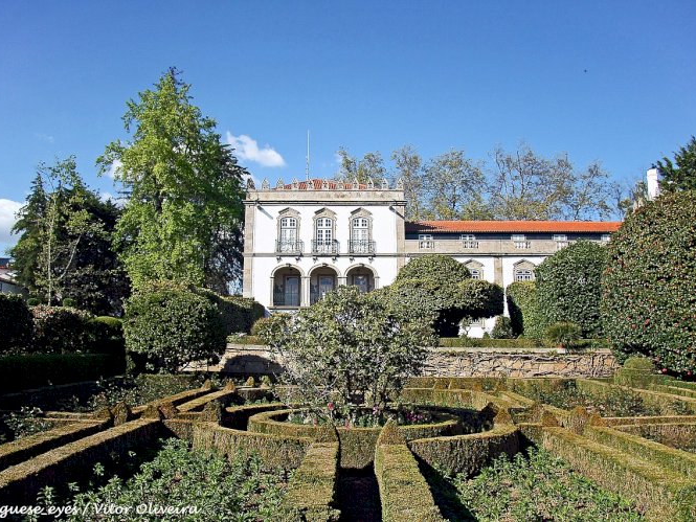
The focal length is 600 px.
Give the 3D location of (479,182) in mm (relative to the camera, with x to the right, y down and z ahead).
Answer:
(10004, -5957, 45620)

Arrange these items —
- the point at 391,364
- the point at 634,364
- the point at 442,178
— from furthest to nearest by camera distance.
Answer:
the point at 442,178
the point at 634,364
the point at 391,364

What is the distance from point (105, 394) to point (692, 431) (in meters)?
12.2

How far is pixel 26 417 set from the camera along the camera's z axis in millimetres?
9627

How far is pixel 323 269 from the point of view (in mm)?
37684

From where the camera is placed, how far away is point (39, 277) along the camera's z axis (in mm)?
32050

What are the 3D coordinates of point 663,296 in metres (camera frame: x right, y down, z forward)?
(7.24, 0.82, 13.82)

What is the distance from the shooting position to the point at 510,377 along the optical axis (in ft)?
63.7

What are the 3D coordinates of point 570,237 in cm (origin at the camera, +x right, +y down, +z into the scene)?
(1356, -140, 3660)

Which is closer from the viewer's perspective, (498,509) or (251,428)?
(498,509)

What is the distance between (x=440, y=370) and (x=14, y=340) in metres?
13.2

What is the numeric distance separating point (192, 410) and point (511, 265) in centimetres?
2794

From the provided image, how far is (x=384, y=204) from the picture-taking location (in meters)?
36.4

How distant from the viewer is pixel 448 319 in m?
27.5

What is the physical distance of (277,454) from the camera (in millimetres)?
7775

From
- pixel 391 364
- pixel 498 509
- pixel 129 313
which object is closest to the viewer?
pixel 498 509

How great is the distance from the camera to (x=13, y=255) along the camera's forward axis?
3801cm

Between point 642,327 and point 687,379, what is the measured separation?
1.46 m

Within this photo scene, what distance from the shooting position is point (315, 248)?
36.6m

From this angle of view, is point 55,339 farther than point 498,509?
Yes

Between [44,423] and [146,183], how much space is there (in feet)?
81.0

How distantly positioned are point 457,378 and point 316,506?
1329 centimetres
